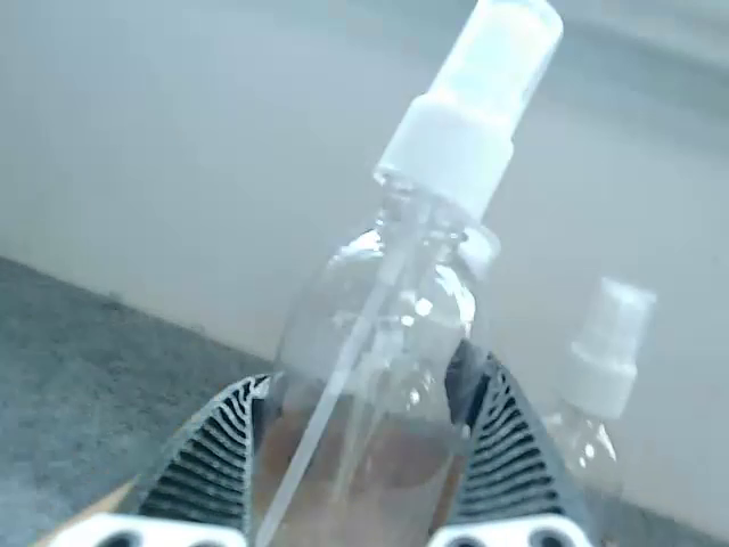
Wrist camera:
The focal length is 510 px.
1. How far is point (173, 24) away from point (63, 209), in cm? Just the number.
14.3
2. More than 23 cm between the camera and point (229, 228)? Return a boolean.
True
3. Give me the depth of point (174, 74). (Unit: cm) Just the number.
31.3
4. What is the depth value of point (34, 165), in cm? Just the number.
34.2
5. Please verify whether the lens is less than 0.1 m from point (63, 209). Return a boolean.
False
